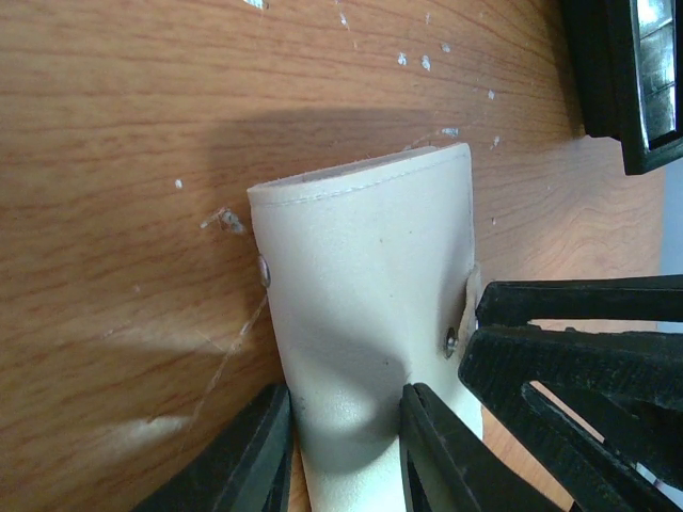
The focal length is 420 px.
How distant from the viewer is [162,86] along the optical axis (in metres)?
0.074

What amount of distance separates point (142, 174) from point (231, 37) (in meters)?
0.034

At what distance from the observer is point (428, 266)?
0.331 ft

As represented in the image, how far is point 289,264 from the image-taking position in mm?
82

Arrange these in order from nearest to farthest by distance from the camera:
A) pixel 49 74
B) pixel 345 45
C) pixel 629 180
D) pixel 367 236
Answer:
pixel 49 74 → pixel 367 236 → pixel 345 45 → pixel 629 180

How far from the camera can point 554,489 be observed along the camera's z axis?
256 millimetres

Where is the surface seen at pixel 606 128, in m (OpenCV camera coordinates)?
(0.149, -0.071, 0.229)

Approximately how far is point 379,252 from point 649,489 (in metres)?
0.080

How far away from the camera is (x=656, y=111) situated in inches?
8.09

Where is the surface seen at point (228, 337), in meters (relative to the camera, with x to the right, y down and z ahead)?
(-0.023, 0.017, 0.088)

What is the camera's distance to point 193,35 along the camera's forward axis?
0.254 ft

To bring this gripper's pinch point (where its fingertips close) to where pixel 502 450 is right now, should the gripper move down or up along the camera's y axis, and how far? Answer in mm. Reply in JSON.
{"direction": "down", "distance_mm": 56}

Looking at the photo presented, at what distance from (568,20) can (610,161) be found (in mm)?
130

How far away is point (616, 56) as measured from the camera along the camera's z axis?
191 millimetres

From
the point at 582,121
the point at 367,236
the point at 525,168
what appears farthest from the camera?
the point at 582,121

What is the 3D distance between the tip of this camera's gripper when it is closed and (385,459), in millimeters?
16

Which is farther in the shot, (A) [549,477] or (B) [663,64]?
(A) [549,477]

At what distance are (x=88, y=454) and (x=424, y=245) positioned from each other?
0.078 metres

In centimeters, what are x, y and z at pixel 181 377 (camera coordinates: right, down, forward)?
(-3.0, 2.3, 8.1)

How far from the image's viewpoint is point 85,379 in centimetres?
6.9

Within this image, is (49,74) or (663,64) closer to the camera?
(49,74)

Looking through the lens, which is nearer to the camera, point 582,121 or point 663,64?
point 663,64

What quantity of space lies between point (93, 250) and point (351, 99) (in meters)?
0.071

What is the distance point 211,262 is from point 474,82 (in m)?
0.121

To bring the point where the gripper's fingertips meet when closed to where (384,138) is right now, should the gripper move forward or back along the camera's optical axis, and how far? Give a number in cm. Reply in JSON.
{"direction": "forward", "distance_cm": 2.3}

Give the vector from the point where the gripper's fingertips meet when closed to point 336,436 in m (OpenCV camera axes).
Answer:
(-0.002, 0.005, -0.004)

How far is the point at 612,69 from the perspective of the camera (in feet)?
0.655
